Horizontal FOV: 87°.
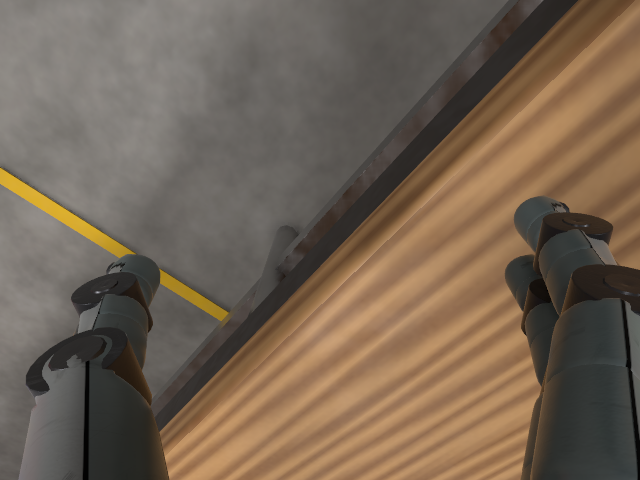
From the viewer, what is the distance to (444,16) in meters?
0.834

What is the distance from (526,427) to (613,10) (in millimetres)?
329

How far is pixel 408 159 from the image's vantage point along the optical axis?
35.3 cm

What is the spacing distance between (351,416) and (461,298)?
0.154 meters

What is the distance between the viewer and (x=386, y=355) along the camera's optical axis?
282mm

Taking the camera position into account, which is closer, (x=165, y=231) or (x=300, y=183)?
(x=300, y=183)

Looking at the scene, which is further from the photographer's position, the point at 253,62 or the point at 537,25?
the point at 253,62

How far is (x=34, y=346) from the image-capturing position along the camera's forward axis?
131.7 centimetres

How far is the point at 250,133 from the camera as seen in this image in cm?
96.1

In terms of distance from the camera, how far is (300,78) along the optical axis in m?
0.899

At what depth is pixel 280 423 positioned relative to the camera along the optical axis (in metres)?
0.320

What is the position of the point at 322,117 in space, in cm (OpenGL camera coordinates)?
(0.7, 34.0, -94.0)

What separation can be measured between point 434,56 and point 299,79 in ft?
1.160

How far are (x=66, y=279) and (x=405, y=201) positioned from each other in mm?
1345

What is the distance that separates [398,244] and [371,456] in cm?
23.6

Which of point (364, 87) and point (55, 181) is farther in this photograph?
point (55, 181)

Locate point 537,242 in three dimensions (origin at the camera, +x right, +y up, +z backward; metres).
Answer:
(0.066, -0.001, -0.103)

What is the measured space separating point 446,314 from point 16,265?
1452 mm

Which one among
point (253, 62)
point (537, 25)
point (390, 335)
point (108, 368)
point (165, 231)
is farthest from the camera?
point (165, 231)

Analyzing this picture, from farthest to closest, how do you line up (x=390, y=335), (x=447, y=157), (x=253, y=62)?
(x=253, y=62) > (x=390, y=335) > (x=447, y=157)

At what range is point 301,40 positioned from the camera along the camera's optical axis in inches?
33.92

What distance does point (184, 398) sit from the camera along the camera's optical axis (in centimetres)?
49.6

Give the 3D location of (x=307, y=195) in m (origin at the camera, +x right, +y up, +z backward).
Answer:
(-0.038, 0.136, -1.036)
